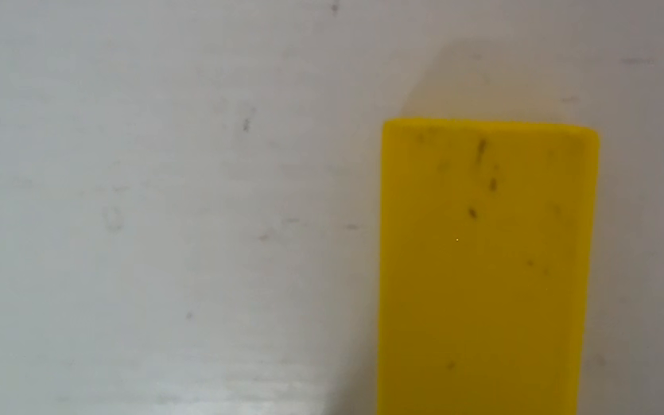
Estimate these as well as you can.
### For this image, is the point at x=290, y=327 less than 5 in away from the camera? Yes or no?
Yes

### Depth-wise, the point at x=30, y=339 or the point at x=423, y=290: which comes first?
Between the point at x=30, y=339 and the point at x=423, y=290, the lens is nearest to the point at x=423, y=290.

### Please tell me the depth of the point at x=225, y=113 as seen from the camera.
In this image, the depth of the point at x=225, y=113 is roughly 3.6 in.

